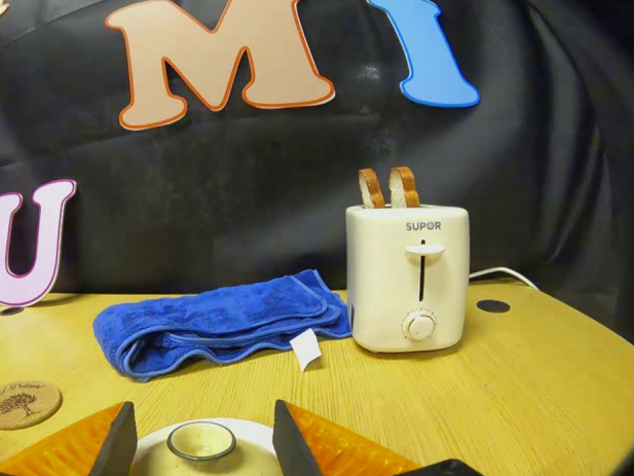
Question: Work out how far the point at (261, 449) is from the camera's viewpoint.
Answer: 0.117 meters

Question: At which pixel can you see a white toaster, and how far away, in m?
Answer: (409, 279), 0.340 meters

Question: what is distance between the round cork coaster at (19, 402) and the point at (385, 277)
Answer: 0.403 meters

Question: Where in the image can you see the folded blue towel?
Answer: (219, 323)

